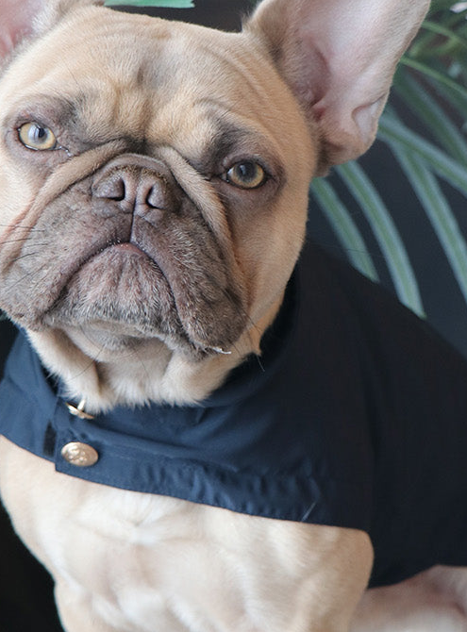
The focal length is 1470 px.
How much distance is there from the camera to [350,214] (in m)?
1.39

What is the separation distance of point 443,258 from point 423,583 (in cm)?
46

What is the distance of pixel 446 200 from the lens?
4.67 ft

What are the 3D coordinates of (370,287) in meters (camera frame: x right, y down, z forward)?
(0.09, -0.02, 0.98)

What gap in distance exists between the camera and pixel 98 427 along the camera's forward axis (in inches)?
32.9

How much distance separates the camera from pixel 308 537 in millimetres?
818

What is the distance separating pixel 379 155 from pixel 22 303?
0.70m

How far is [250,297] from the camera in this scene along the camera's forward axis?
2.65ft

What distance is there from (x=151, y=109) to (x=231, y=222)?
2.9 inches

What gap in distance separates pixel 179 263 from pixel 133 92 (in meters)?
0.11

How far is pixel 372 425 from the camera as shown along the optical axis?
890mm

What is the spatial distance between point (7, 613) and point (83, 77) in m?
0.51

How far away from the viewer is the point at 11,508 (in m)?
0.91

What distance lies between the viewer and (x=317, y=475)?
806mm

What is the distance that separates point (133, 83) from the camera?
80cm

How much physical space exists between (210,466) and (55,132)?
20 centimetres

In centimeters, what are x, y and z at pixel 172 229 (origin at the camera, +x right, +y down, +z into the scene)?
(-3, -4, 75)

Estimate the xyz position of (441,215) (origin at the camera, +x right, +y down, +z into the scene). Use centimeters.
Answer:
(15, -7, 103)
